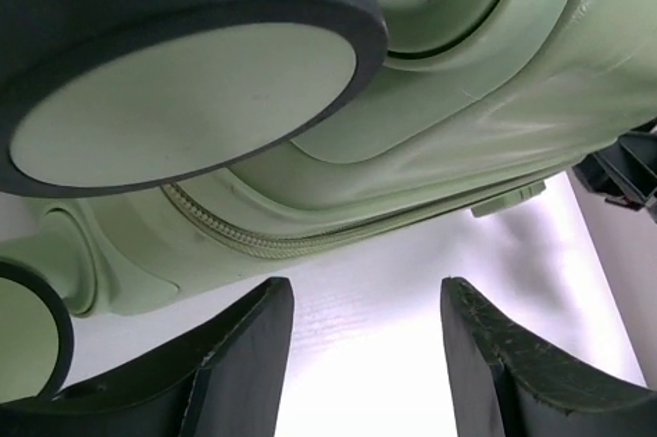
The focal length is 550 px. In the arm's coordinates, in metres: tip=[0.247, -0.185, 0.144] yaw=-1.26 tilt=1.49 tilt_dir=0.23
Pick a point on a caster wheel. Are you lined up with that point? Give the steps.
Caster wheel: at (136, 42)
Spot straight below the gripper: (136, 386)
Offset right in the picture ≈ -0.085 m
Offset up in the picture ≈ -0.021 m, ignoring height (the point only appears above the landing spot because of the viewpoint)
Picture right, in the arm's axes = (cos(yaw), sin(yaw)) = (cos(-1.26), sin(-1.26)) = (0.306, -0.952)
Picture up, in the arm's axes = (-sin(yaw), cos(yaw)) = (0.952, 0.306)
Move = offset right × picture right + offset up × picture up = -0.085 × (0.306, -0.952) + (-0.021) × (0.952, 0.306) = (-0.046, 0.074) m
Target = tip + move = (0.247, -0.185) + (-0.046, 0.074) = (0.201, -0.111) m
Length of the move = √((-0.046)² + 0.074²) = 0.087 m
Lined up (within 0.02 m)? 0.087 ≥ 0.02, so no
